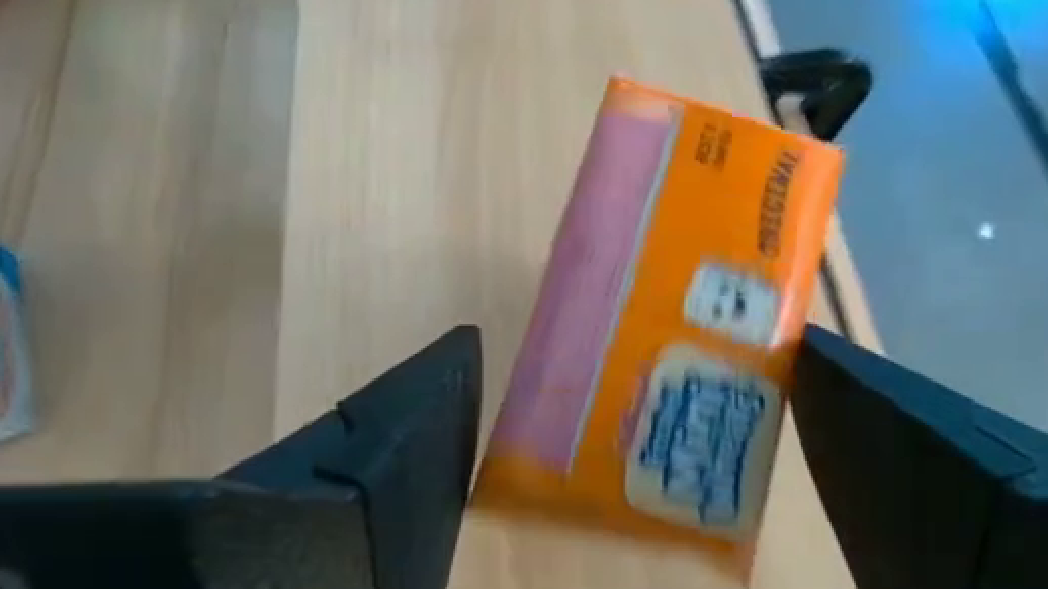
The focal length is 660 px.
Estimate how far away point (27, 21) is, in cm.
29.3
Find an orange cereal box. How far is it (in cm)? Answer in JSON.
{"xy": [672, 320], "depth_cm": 9.9}
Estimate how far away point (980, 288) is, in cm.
141.6
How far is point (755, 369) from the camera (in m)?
0.097
